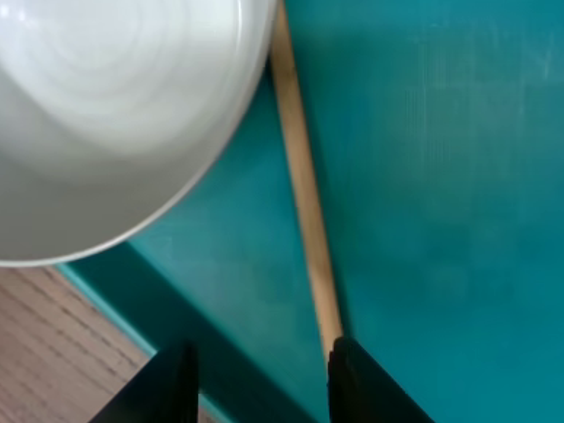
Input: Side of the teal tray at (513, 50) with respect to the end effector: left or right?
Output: right
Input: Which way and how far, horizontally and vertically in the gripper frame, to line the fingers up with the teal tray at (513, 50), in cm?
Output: right 6.6, then up 5.3
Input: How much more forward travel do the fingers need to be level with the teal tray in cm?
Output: 5.6
